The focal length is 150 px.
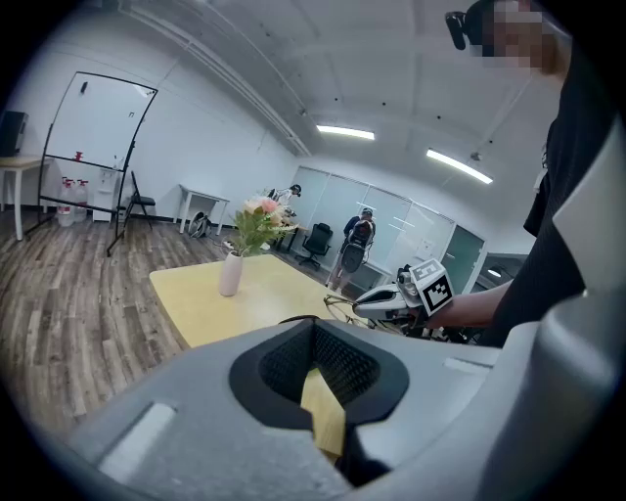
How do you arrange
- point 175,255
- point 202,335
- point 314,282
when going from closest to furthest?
point 202,335 < point 314,282 < point 175,255

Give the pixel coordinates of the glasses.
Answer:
[342, 306]

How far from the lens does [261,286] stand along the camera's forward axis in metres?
0.519

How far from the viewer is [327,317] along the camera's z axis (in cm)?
50.7

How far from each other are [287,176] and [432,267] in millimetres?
4820

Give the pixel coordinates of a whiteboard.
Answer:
[97, 136]

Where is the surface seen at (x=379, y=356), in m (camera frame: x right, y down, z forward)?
(0.035, 0.056, 0.062)

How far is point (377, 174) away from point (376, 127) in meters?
1.138

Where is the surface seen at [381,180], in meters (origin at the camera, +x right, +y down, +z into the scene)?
(1.748, -1.715, 3.298)

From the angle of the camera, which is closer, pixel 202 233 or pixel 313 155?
pixel 202 233

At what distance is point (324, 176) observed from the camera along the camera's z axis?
3.926 metres

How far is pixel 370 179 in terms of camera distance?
3.420m

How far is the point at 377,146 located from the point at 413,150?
94.4cm

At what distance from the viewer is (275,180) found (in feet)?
13.318

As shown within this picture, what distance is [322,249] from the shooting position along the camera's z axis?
140.43 inches

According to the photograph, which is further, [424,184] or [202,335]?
[424,184]

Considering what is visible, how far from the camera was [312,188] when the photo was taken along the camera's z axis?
4053mm

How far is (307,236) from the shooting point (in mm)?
3827

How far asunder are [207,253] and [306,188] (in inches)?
125.95
